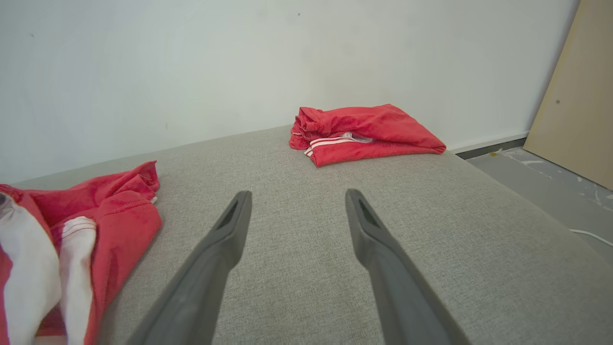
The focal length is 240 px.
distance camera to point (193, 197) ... 28.9 centimeters.
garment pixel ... (110, 215)
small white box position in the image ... No small white box in view.
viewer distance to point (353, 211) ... 10.2 centimeters.
